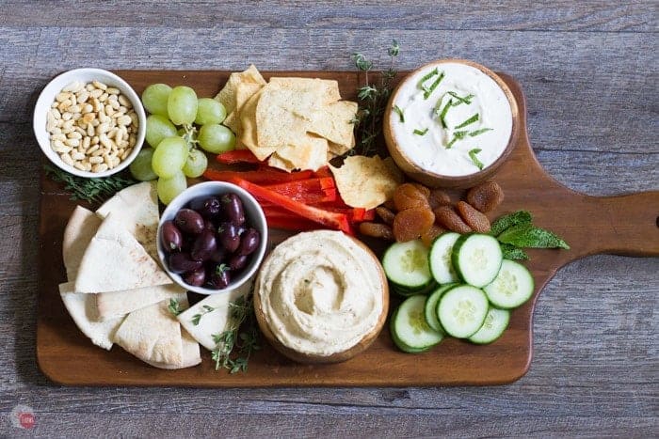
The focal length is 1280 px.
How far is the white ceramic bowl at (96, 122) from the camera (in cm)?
106.4
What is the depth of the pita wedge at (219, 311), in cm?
106.5
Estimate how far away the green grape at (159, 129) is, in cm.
107.6
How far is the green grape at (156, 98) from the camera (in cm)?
108.4
